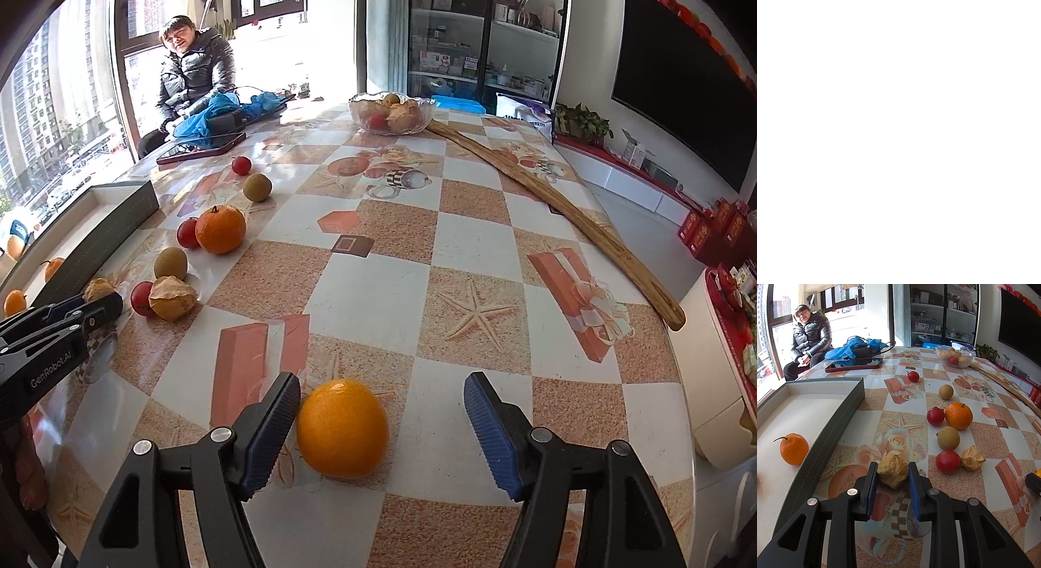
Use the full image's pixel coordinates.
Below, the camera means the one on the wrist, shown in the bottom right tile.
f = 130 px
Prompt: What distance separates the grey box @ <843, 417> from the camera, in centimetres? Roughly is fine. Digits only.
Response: 15

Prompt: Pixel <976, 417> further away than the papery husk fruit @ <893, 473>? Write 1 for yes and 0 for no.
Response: 1

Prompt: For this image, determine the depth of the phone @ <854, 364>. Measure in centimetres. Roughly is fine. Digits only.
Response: 33

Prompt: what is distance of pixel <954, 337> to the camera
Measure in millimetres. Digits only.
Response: 1439

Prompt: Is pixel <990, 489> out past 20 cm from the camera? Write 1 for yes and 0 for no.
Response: 0

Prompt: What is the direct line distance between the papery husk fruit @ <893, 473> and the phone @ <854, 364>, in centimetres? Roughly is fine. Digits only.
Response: 33

